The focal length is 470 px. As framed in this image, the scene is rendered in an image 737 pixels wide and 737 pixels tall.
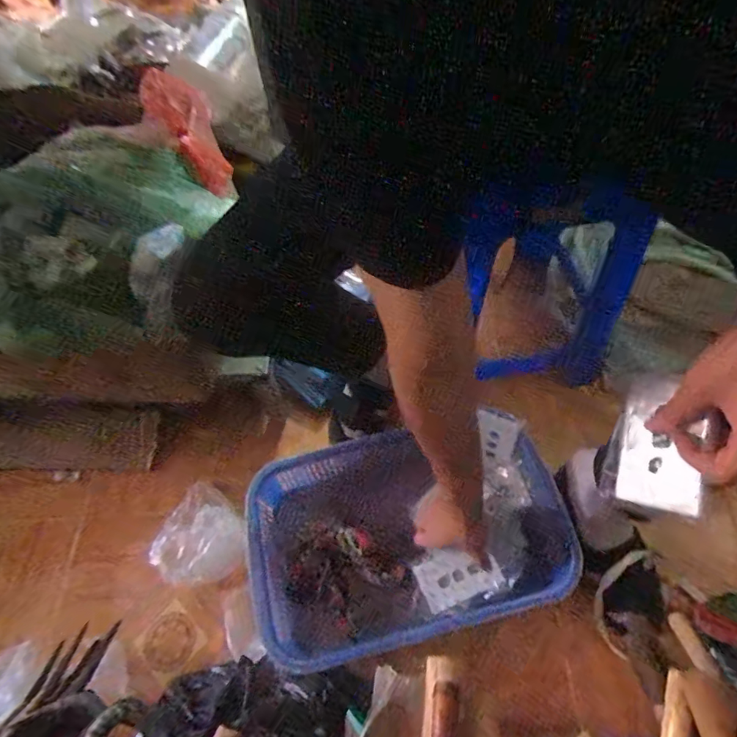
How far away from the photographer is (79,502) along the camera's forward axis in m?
0.85

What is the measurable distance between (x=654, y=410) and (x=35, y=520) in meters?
0.96

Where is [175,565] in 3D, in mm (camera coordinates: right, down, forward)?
(-282, 288, 679)

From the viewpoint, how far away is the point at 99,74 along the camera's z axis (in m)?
0.94

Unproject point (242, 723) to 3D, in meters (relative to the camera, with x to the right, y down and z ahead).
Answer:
(-0.155, 0.436, 0.572)

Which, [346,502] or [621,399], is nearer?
[346,502]

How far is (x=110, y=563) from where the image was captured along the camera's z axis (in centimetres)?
90.5

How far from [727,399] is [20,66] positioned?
4.487 feet

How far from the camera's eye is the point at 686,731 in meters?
0.44

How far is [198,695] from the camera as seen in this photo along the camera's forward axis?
612mm

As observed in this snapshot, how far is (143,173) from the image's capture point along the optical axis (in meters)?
0.56

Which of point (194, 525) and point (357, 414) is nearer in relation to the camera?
point (194, 525)

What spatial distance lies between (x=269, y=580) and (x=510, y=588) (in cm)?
35.1

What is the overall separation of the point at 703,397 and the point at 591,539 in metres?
0.38

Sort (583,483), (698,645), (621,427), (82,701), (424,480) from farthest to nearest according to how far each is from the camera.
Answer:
(424,480), (583,483), (698,645), (82,701), (621,427)

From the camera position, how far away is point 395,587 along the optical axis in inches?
27.99

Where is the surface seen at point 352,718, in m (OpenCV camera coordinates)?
(-0.017, 0.385, 0.511)

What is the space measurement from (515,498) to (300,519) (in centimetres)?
34.4

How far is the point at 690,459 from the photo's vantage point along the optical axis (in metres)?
0.39

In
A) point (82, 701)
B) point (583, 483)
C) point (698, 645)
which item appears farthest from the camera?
point (583, 483)

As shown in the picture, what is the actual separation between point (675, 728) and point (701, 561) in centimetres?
39.9

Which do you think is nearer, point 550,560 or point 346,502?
point 550,560

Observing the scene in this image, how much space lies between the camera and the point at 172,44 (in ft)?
3.70
